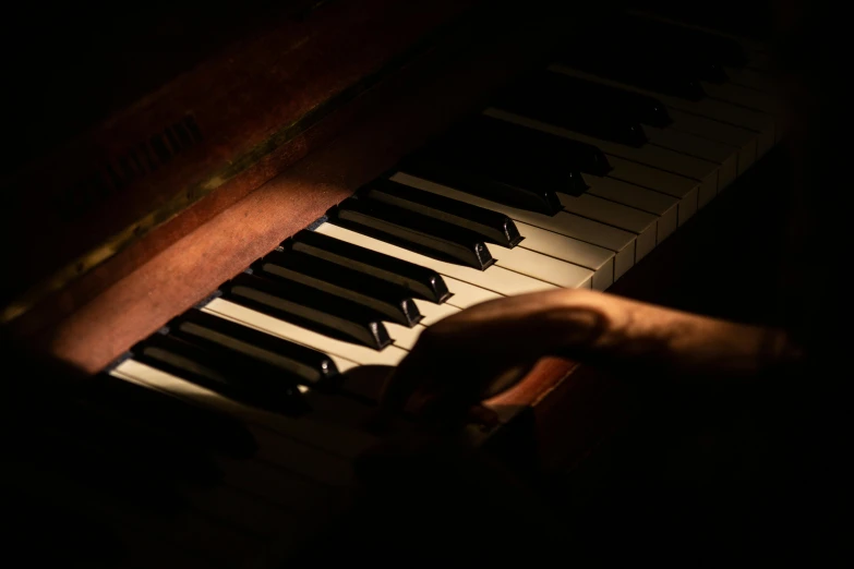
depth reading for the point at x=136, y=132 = 823 millimeters
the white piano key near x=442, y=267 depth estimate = 894 millimeters
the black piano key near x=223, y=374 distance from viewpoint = 813 millimeters
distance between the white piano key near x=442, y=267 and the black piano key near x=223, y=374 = 141 millimeters
